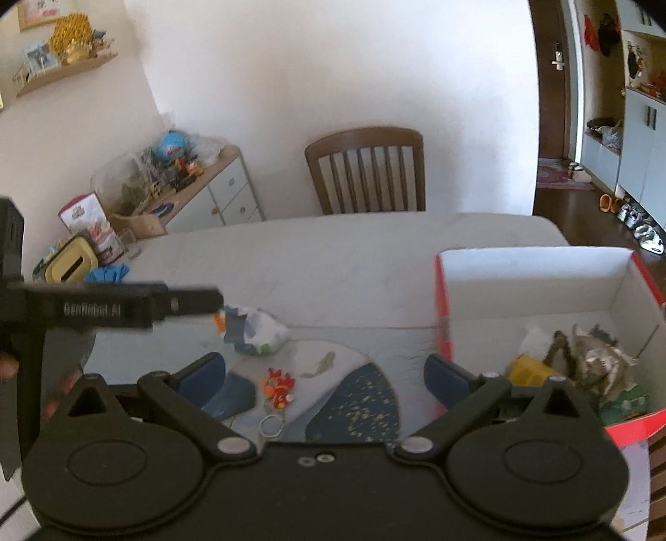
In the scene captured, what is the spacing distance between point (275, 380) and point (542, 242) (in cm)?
48.7

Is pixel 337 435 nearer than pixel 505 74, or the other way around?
pixel 337 435

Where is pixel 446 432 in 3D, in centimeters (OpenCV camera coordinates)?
(2.7, 3.3, 6.1)

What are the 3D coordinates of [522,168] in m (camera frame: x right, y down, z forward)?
(0.825, -0.485, 1.045)

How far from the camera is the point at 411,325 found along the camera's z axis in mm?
391

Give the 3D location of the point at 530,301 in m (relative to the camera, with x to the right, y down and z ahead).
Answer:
(0.257, 0.022, 0.330)

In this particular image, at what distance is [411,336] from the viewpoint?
0.38m

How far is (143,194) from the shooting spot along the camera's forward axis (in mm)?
977

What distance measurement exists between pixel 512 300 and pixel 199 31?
54.77 inches

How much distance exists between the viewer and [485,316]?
35.9 cm

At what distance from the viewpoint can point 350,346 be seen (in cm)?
38.9

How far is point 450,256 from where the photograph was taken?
1.036ft

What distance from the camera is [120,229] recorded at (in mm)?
840

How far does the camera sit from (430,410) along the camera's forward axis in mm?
298

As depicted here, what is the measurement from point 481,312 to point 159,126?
4.782ft

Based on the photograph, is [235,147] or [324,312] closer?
[324,312]

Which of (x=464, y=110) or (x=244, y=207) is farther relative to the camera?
(x=244, y=207)

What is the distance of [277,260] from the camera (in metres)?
0.57

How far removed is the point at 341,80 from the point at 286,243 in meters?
0.79

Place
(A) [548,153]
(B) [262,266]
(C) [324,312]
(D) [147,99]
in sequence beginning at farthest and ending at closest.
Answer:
(A) [548,153]
(D) [147,99]
(B) [262,266]
(C) [324,312]

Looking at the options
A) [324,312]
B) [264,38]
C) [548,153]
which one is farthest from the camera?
[548,153]

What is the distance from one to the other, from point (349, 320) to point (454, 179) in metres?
1.02

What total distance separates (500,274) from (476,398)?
29.2 cm
